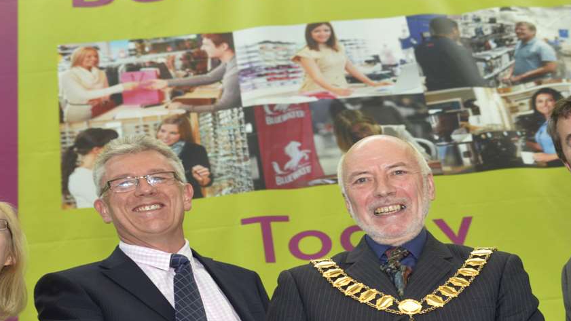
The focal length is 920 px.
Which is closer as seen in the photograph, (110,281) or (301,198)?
(110,281)

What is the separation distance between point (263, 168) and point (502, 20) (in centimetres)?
131

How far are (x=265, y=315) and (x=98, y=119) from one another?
1922 millimetres

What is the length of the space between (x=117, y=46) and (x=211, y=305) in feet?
7.08

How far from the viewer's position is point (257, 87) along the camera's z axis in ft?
12.8

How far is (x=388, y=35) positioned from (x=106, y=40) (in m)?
1.24

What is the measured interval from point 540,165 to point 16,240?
7.23 ft

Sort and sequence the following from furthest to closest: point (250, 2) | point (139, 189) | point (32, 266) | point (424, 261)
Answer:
point (250, 2)
point (32, 266)
point (139, 189)
point (424, 261)

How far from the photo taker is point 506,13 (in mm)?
4137

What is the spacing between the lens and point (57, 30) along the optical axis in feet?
13.7

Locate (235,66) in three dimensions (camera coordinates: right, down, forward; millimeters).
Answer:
(-214, -403, 3994)

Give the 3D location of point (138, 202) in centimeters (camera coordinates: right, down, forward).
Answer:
(-37, 11, 235)

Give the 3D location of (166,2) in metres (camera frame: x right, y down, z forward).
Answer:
(-0.54, -0.72, 4.27)

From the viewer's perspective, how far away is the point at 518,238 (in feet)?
11.5

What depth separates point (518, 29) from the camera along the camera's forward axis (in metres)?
4.08

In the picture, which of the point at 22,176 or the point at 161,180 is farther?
the point at 22,176

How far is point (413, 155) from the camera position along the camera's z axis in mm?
2178

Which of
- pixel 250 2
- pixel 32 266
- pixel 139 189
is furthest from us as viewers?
pixel 250 2

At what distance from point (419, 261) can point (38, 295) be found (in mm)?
883

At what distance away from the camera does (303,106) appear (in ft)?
12.6

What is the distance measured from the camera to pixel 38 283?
6.93ft

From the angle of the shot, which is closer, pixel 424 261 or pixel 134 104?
pixel 424 261

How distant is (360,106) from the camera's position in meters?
3.86
